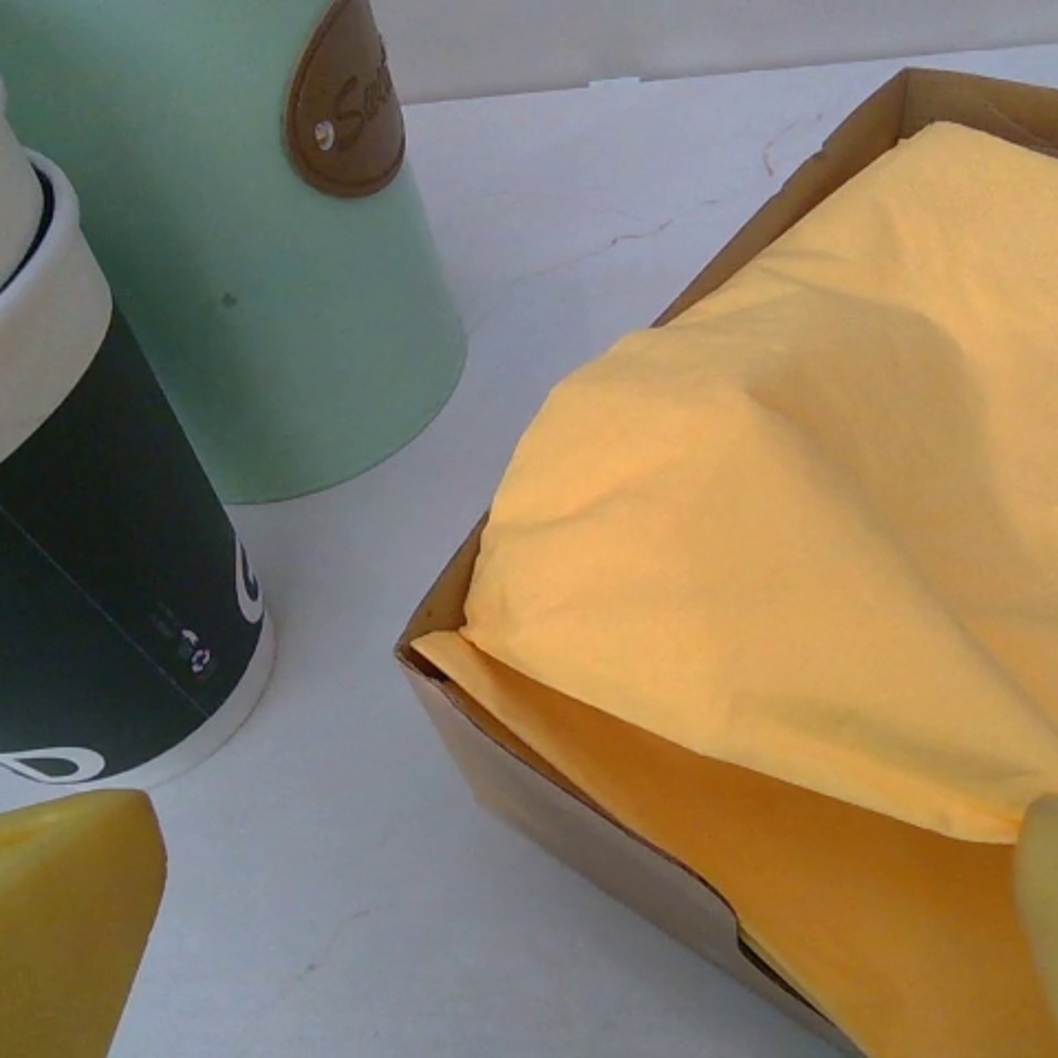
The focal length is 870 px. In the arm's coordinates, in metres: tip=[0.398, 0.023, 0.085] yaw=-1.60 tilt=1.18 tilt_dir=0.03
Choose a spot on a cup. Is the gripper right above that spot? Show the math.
Cup: at (31, 552)
Going straight down, the gripper lands at: (641, 994)
Offset right in the image ≈ -0.089 m
Offset up in the image ≈ 0.049 m
Image right, in the arm's axes = (cos(yaw), sin(yaw)) = (cos(-1.60), sin(-1.60)) = (-0.029, -1.000)
Image up, in the arm's axes = (-sin(yaw), cos(yaw)) = (1.000, -0.029)
Move = offset right * image right + offset up * image up = -0.089 * (-0.029, -1.000) + 0.049 * (1.000, -0.029) = (0.052, 0.088) m
New position = tip + move = (0.398, 0.023) + (0.052, 0.088) = (0.450, 0.111) m
Distance to move = sqrt(0.052^2 + 0.088^2) = 0.102 m
Lined up (within 0.02 m)? 0.102 >= 0.02, so no
